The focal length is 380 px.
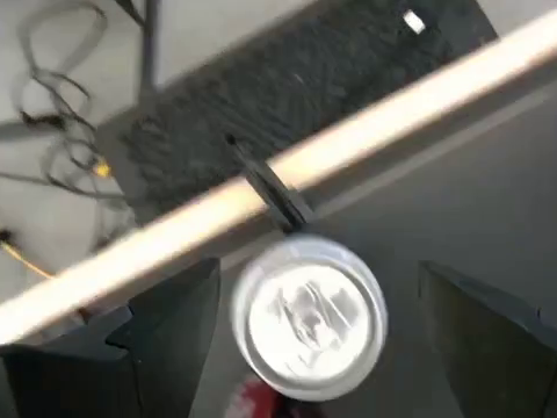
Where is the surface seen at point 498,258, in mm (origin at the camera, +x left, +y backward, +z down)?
(-147, -245, 33)

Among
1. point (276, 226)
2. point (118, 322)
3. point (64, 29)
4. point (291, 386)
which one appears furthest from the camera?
point (64, 29)

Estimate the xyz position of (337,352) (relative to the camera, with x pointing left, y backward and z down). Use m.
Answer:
(-0.020, -0.129, 0.050)

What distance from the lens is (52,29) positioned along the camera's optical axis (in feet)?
3.11

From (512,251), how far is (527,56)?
0.13 m

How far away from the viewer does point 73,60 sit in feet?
3.08

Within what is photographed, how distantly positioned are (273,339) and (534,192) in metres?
0.22

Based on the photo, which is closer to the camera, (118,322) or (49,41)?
(118,322)

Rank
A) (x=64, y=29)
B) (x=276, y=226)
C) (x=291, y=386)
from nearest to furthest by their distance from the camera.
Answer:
1. (x=291, y=386)
2. (x=276, y=226)
3. (x=64, y=29)

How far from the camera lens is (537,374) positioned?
0.06m

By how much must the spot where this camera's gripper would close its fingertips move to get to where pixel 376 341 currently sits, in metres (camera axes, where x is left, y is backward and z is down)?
(-0.022, -0.021, 0.026)

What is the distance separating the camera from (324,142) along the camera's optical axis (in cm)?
24.3

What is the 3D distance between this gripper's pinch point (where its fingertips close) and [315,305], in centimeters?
3.0

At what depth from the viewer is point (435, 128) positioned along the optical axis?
0.24 m

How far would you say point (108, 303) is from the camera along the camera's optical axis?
253mm

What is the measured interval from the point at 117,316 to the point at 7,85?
116.5 cm

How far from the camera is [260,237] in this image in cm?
23.6

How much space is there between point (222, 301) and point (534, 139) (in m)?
0.24

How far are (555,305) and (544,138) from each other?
0.11 meters

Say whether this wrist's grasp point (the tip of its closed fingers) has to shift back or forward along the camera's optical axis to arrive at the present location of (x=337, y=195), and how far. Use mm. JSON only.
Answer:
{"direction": "forward", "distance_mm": 138}

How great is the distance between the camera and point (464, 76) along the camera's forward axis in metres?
0.24

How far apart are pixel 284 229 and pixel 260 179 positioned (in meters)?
0.03

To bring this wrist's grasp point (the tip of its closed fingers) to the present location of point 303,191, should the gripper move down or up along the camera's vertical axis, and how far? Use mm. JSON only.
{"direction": "up", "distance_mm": 31}

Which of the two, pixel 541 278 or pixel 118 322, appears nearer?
pixel 118 322

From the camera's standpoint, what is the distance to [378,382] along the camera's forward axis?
24.4 centimetres

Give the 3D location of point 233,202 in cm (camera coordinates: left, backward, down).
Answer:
(2.9, -24.9, -0.4)

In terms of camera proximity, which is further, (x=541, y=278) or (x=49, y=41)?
(x=49, y=41)
